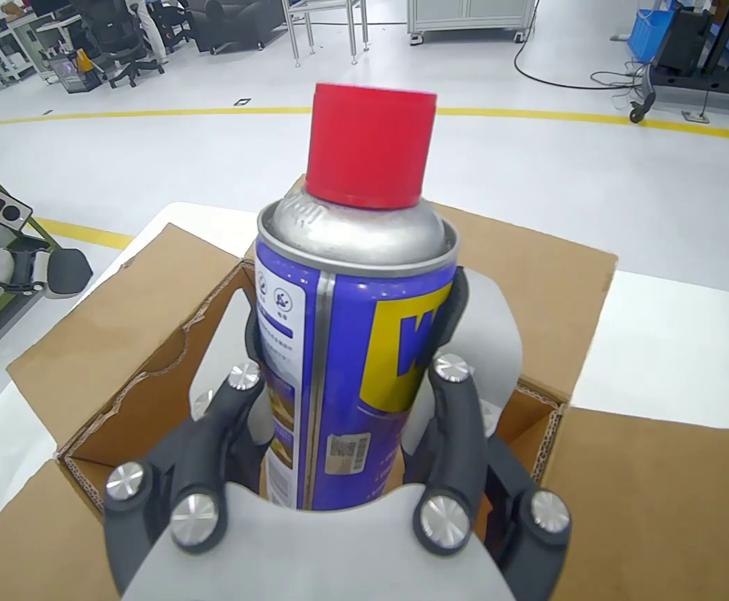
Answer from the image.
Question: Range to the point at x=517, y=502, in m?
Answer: 0.072 meters.

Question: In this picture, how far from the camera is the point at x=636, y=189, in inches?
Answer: 58.6 inches.

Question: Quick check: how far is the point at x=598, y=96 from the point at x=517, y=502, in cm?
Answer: 270.4 centimeters.

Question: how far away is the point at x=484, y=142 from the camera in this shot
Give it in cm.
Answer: 181.2 centimeters.

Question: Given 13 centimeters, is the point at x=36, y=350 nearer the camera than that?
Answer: No.

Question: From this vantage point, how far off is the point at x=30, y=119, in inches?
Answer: 110.8 inches.

